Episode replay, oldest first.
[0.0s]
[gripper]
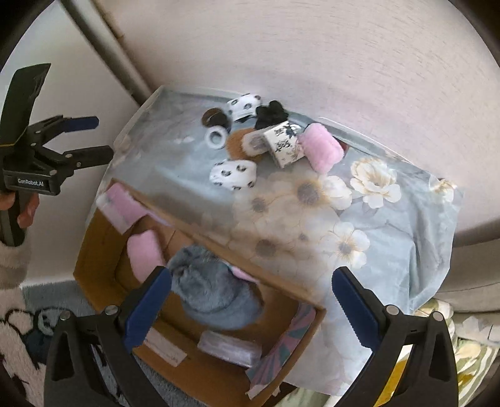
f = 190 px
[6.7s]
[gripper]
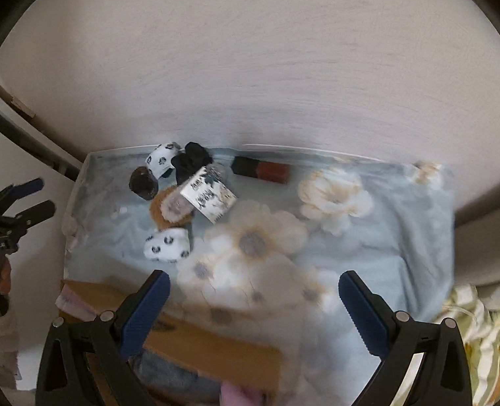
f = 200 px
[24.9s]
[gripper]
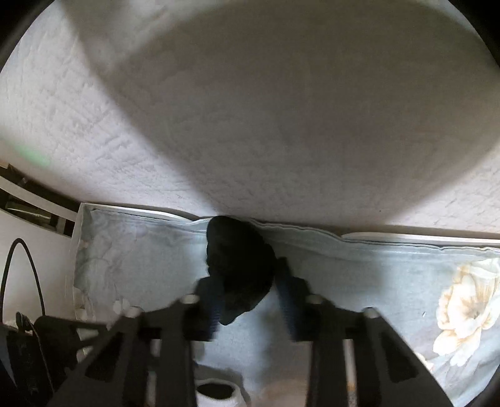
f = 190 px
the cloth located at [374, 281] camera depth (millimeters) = 100
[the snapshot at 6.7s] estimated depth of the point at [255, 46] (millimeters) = 136
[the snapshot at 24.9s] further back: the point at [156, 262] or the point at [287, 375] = point at [156, 262]
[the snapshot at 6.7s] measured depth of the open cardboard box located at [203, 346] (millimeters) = 166
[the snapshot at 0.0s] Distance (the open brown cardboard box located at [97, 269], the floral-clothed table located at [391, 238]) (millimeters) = 466
